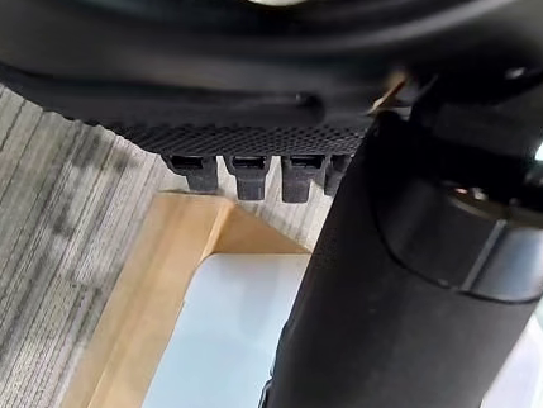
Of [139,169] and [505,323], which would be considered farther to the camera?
[139,169]

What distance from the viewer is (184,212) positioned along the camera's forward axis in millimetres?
521

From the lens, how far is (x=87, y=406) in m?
0.481

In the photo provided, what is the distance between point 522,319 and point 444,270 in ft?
0.064

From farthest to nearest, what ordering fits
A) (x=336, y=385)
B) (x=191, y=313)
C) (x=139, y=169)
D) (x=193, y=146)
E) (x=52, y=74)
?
1. (x=139, y=169)
2. (x=191, y=313)
3. (x=193, y=146)
4. (x=336, y=385)
5. (x=52, y=74)

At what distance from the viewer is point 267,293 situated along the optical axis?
1.210ft

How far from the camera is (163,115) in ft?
0.226

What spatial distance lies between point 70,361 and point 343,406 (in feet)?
1.825

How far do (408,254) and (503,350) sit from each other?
28 mm

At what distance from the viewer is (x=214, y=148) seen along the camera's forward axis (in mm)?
108

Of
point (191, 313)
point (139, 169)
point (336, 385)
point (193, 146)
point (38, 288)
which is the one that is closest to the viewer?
point (336, 385)

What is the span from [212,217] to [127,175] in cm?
16.5

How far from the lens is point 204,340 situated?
40.1 centimetres

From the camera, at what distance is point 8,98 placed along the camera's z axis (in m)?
0.459

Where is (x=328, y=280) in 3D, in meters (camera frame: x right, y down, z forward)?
(0.012, 0.016, 0.081)

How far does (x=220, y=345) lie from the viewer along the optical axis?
0.382 metres

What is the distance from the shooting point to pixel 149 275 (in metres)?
0.511

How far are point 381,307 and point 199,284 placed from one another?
1.288ft

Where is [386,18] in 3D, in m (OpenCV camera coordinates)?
(0.014, -0.022, 0.048)

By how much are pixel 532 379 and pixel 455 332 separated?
57.7cm

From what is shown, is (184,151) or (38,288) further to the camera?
(38,288)

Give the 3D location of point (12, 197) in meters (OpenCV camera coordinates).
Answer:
(-0.312, -0.008, 0.466)

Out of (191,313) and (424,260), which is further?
(191,313)
